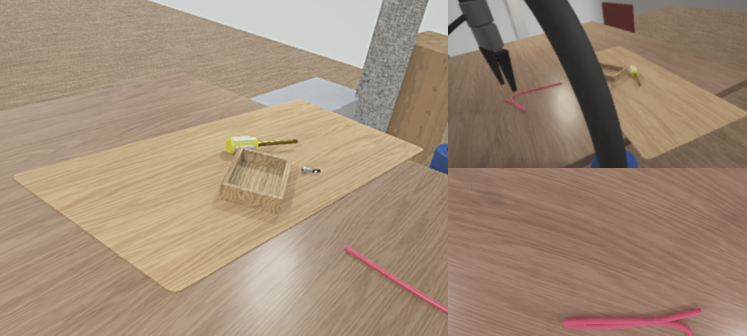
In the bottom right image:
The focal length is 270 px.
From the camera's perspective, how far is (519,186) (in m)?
0.203

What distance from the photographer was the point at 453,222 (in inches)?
8.18

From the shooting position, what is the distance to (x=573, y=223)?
213 mm

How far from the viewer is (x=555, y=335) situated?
9.48 inches

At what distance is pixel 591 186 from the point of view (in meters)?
0.206

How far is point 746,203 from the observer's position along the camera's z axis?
21.3 cm

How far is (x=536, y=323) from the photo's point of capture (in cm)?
23.7
